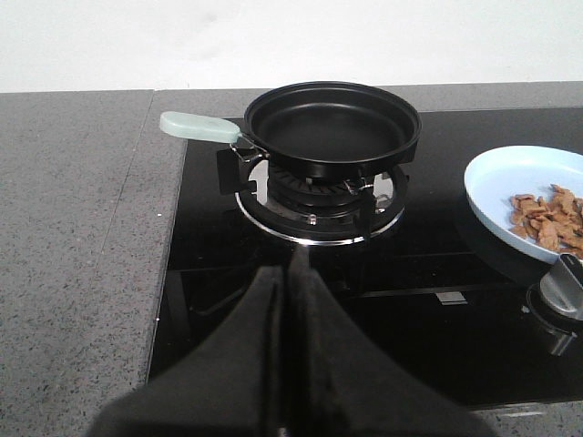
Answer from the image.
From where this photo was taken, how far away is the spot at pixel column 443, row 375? approximately 308 mm
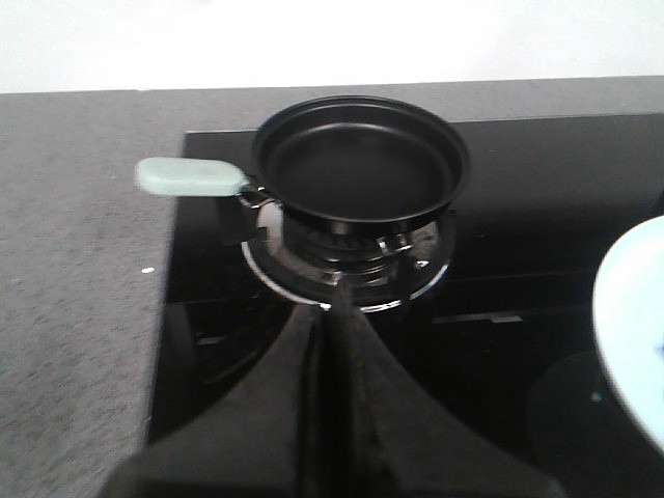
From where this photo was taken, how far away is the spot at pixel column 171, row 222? approximately 450 mm
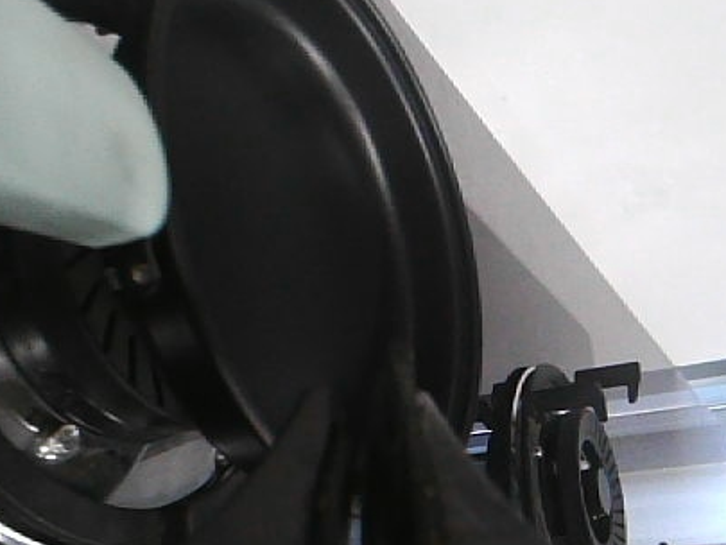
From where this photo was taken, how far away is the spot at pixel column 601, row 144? approximately 696 mm
